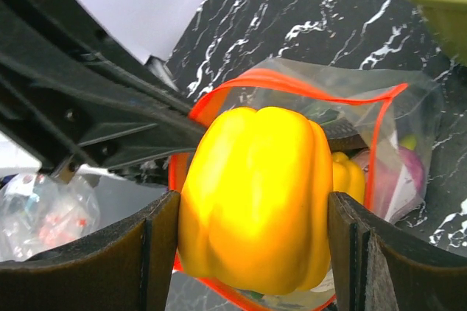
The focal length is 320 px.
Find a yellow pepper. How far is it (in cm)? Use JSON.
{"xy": [257, 187], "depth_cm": 12.5}
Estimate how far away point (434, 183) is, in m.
0.327
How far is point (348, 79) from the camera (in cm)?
39.7
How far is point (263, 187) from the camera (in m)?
0.125
